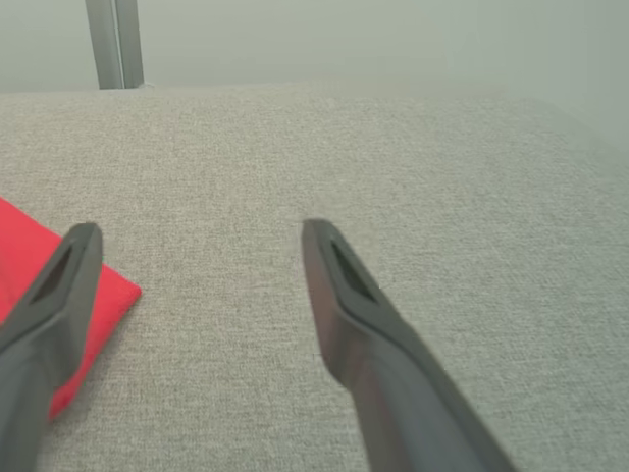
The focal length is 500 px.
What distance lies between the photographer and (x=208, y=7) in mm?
705

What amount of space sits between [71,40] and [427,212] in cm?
61.3

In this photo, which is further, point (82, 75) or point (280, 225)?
point (82, 75)

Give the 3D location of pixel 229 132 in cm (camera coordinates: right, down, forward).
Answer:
(-6.2, -7.8, 37.2)

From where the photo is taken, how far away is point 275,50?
30.31 inches

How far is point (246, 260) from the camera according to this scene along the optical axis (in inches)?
10.43

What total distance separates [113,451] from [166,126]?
250 millimetres

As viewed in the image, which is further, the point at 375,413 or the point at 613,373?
the point at 613,373

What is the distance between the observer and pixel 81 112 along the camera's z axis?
0.38 m

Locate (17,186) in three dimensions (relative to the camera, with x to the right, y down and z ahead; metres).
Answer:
(-0.184, -0.030, 0.284)

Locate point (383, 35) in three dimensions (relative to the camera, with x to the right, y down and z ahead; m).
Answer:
(0.104, -0.306, 0.794)

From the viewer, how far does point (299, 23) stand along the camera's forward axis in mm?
752

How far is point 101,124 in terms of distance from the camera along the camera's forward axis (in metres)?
0.36

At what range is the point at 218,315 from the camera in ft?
0.77

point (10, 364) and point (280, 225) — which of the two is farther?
point (280, 225)

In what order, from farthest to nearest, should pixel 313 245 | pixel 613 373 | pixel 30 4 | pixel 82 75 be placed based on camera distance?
pixel 82 75 > pixel 30 4 > pixel 613 373 > pixel 313 245

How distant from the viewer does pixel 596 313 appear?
27.8cm

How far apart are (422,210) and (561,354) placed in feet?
0.34

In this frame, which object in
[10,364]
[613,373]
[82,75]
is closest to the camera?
[10,364]

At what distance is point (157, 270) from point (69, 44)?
1.954 feet

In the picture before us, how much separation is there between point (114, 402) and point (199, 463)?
41 millimetres

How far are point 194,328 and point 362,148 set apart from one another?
0.20 m

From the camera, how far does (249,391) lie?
0.694 feet
